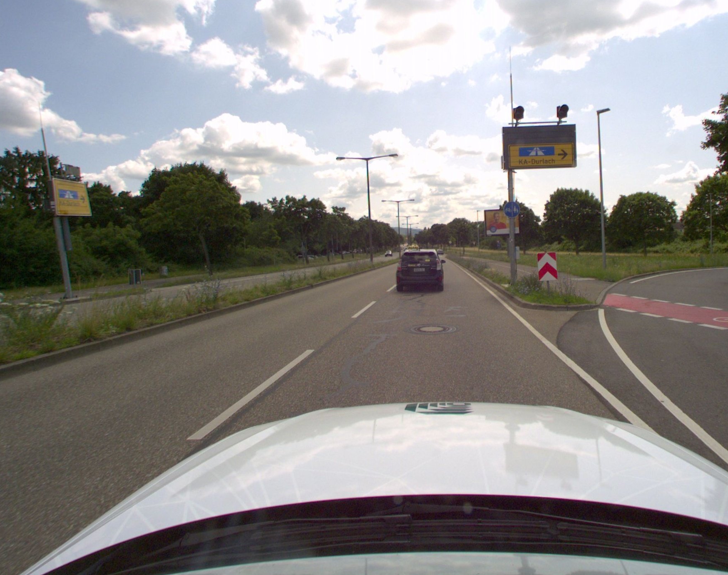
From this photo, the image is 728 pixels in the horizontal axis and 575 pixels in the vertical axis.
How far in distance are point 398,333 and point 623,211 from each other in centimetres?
6382

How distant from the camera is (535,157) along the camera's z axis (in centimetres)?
1321

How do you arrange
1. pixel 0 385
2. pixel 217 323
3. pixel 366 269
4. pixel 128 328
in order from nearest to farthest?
pixel 0 385 < pixel 128 328 < pixel 217 323 < pixel 366 269

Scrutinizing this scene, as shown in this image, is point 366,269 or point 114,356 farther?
point 366,269

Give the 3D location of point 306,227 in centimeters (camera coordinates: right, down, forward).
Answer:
(-807, -897, 6218)

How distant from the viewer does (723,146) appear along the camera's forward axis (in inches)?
666

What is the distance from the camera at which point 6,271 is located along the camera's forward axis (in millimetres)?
29681

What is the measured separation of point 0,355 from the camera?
20.4 ft

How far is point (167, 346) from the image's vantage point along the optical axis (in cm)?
759

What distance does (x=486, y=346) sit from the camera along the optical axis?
6.23 meters

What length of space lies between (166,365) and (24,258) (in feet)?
103

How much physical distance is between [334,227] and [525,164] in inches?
2351

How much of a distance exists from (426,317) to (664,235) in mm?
64203

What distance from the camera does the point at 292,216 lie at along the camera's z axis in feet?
205

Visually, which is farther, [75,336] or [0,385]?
[75,336]

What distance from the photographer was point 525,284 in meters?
11.4

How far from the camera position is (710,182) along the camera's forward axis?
4802 centimetres

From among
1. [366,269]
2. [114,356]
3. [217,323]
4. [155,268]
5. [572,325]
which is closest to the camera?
[114,356]

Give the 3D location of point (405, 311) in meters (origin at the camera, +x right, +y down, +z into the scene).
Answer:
(1.10, 0.59, 10.16)

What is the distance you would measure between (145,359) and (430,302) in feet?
23.9

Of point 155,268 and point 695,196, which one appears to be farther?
point 695,196

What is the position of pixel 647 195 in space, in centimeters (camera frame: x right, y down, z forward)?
(4284, -1348, 5366)

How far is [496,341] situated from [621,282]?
13.2 meters
